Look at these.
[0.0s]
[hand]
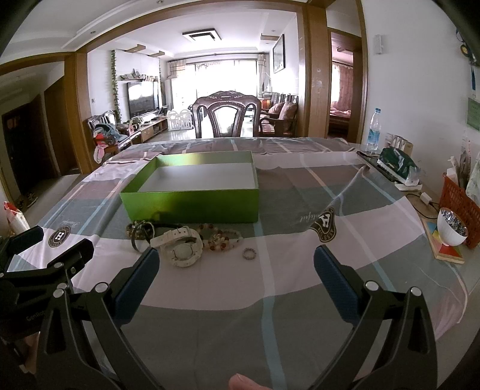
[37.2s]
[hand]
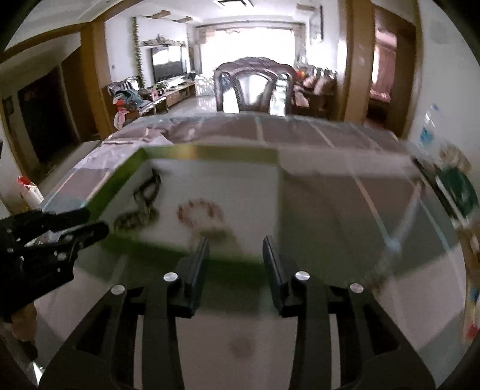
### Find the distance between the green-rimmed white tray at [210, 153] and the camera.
approx. 12.7 inches

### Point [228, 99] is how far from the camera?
approx. 36.7 inches

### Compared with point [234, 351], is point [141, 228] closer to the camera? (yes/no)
no

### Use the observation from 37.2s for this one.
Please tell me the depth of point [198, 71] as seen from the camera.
approx. 188.3 inches

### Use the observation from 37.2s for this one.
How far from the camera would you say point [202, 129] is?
approx. 21.9 inches

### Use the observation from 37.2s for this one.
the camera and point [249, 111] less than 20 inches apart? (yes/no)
no

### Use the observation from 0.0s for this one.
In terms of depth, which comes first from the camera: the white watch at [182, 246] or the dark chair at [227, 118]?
the white watch

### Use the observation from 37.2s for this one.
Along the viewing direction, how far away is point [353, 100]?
approx. 62.7 inches

